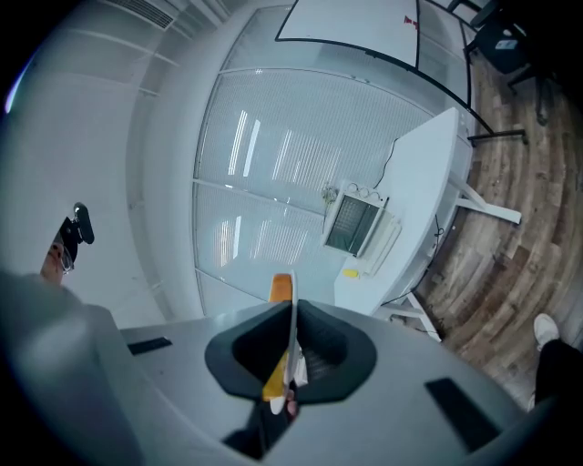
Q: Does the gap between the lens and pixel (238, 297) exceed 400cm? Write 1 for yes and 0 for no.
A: 0
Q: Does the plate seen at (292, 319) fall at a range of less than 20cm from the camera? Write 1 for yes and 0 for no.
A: 1
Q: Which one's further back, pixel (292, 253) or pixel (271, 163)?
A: Looks like pixel (292, 253).
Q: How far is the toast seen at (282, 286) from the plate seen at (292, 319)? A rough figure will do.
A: 3cm
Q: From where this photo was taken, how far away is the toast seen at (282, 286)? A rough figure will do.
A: I'd say 12cm.
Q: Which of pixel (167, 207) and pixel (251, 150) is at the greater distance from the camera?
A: Pixel (167, 207), by depth.
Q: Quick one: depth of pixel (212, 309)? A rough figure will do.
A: I'd say 185cm.
